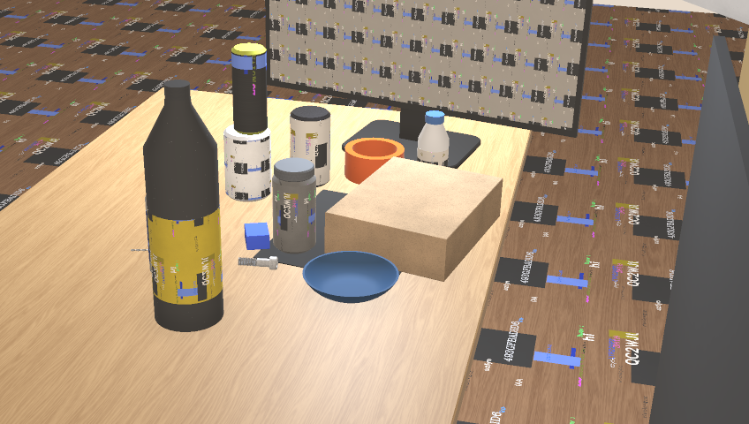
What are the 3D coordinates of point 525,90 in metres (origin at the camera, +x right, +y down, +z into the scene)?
(0.254, -0.205, 1.787)

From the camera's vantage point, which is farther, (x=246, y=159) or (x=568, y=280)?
(x=568, y=280)

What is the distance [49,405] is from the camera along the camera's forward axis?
3.874ft

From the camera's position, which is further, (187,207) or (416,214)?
(416,214)

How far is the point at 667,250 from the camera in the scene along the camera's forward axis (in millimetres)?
3082

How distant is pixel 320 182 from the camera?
1.740m

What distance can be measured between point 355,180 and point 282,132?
266 millimetres

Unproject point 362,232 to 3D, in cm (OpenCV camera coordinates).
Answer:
(-1.7, 2.9, 148.7)

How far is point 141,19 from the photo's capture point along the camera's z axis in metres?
5.209

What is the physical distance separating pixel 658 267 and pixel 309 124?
1605mm

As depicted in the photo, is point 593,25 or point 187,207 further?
point 593,25

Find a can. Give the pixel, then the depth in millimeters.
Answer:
(247, 165), 1656 millimeters

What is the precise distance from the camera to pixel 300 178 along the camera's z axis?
147.4cm

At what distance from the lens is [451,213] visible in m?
1.510

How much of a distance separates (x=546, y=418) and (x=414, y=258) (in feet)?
3.264

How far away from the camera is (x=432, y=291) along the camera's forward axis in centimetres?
143.8

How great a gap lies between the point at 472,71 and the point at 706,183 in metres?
0.429

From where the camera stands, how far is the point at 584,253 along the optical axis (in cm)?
305.2
